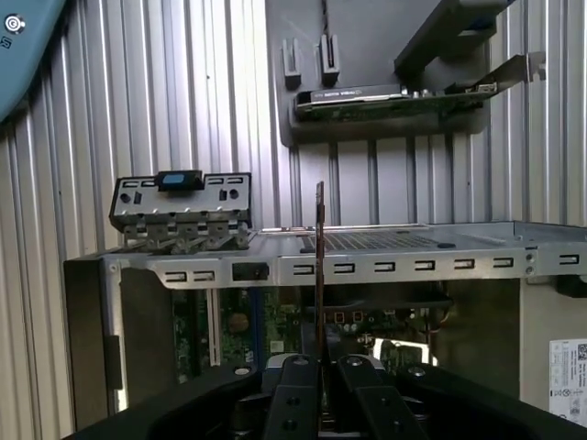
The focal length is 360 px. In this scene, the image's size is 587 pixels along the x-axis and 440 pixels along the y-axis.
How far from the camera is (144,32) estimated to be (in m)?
0.350

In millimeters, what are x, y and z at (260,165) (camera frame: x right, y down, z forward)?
(-33, -58, 359)

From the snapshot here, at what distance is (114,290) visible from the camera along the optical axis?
7.90 inches

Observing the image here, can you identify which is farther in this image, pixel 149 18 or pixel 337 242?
pixel 149 18

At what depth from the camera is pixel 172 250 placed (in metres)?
0.243

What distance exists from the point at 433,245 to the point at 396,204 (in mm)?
147

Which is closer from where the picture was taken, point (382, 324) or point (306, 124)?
point (306, 124)

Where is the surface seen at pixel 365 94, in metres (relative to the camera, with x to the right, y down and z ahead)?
(0.056, -0.101, 0.282)

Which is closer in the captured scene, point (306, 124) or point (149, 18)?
point (306, 124)

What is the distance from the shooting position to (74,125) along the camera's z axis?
353 millimetres

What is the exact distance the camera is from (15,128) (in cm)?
35.2

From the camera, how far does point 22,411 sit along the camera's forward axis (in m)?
0.367

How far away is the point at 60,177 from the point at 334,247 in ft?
0.956

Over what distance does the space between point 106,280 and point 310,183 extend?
0.703ft

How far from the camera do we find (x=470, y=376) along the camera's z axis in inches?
11.13

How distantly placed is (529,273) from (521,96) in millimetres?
247

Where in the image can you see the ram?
[318, 276]

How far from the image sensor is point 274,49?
1.149ft
